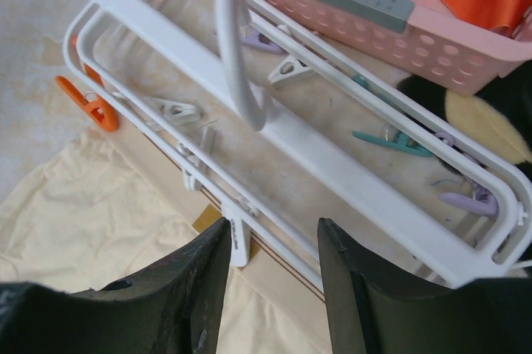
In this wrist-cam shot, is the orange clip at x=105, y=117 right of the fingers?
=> no
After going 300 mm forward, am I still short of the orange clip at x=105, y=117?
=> no
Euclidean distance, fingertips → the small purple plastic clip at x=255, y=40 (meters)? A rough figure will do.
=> 0.18 m
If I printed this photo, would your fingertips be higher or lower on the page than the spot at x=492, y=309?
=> higher
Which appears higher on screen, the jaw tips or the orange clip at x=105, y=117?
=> the orange clip at x=105, y=117
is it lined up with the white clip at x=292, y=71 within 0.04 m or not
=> yes
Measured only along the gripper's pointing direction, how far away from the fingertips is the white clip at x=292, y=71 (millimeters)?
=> 154 mm
